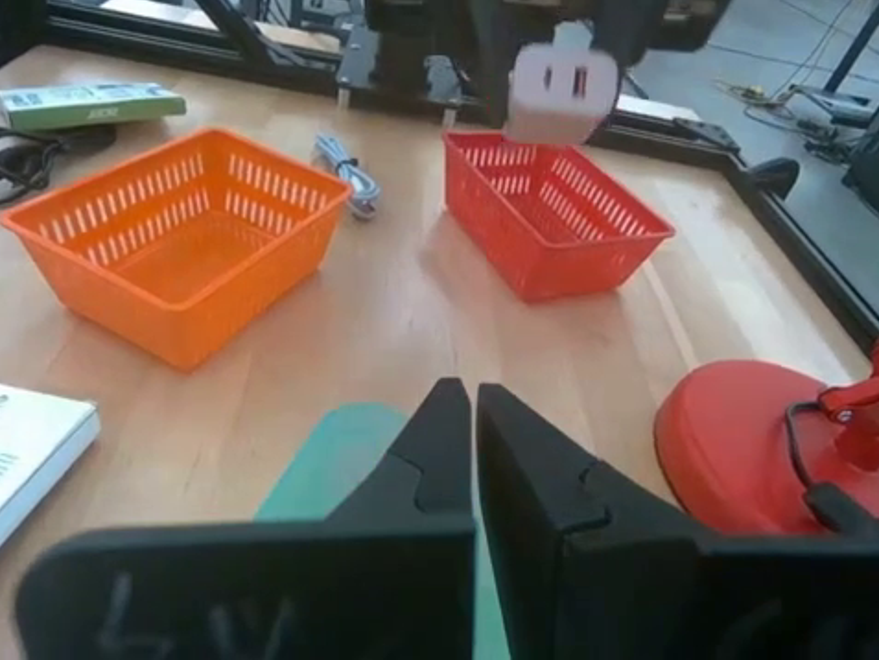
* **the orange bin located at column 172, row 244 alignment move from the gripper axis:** 17.2 cm left, 2.9 cm down.
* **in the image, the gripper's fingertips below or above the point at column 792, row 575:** Above.
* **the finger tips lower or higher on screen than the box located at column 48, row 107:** Lower.
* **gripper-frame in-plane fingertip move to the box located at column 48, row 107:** 27.3 cm left, 5.2 cm up.
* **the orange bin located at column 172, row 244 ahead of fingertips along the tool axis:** 27.7 cm.
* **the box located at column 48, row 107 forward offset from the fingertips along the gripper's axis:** 34.3 cm.
